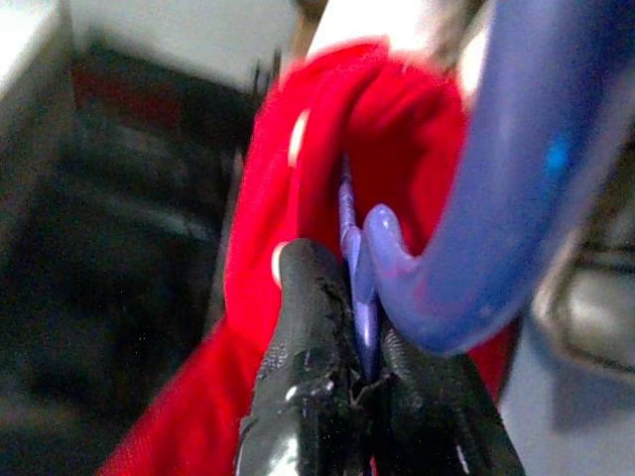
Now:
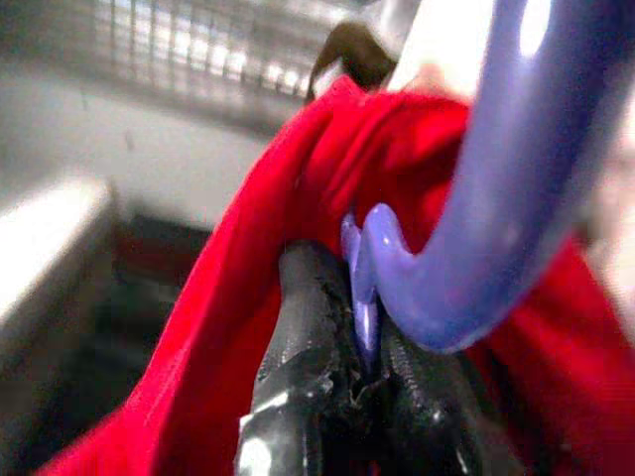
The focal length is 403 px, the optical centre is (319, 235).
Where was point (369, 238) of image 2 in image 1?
moved
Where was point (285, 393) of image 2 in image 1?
moved
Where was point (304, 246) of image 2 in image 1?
on the gripper
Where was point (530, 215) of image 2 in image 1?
moved
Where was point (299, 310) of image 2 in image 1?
on the gripper
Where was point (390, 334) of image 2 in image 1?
on the gripper
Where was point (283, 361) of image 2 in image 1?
on the gripper
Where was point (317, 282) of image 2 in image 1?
on the gripper
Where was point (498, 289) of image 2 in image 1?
on the gripper
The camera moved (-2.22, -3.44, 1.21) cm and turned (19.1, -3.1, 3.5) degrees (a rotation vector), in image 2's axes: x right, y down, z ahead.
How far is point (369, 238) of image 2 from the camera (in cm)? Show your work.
In image 1: it moved, so can't triangulate
Depth ≈ 6.6 cm
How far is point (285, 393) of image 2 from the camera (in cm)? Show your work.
In image 1: it moved, so can't triangulate
Depth ≈ 5.5 cm
